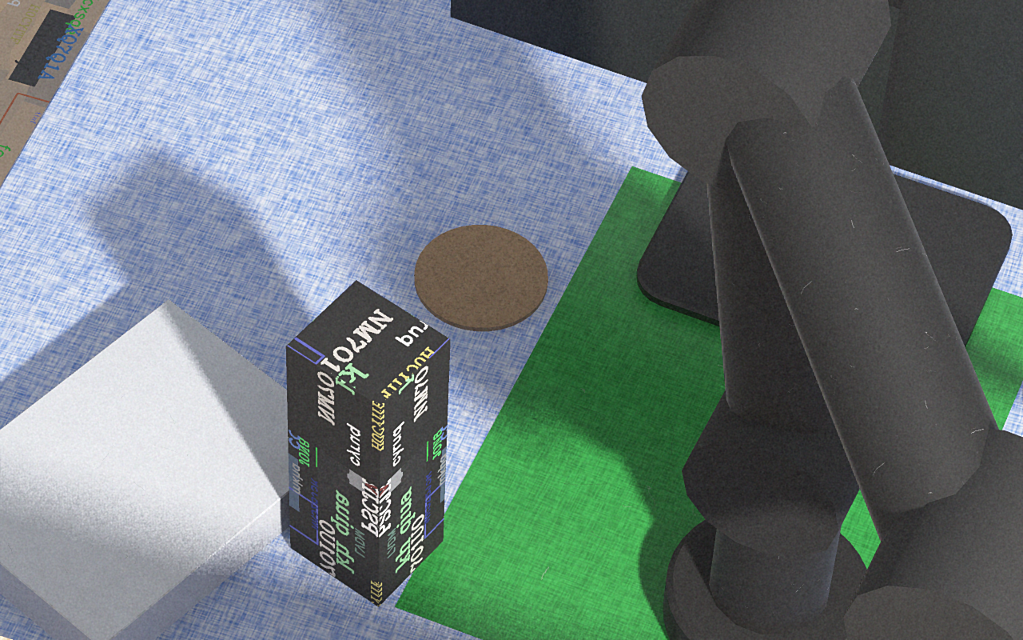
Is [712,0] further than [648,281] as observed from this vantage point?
No

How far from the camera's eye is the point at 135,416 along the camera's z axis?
2.185 m

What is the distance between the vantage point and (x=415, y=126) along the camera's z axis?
7.864 feet

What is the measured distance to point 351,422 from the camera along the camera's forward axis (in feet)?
6.633

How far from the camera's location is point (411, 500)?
6.890 ft

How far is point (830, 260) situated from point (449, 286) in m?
0.622

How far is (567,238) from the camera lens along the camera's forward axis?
7.672 feet

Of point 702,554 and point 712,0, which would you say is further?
point 702,554

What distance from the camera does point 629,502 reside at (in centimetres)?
220.2

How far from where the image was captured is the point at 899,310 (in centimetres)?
170.1

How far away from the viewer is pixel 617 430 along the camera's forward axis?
223.8 cm

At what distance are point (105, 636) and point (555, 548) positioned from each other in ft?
0.952

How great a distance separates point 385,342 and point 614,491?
253 millimetres

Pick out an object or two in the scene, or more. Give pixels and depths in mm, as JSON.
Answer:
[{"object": "box", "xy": [367, 441], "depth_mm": 2023}]

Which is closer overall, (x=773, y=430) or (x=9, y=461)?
(x=773, y=430)

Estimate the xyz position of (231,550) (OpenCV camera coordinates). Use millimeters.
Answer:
(-171, 141, 2137)

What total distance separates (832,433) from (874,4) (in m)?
0.283

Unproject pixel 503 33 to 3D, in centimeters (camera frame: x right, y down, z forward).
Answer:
(-0.6, -18.8, 229.4)
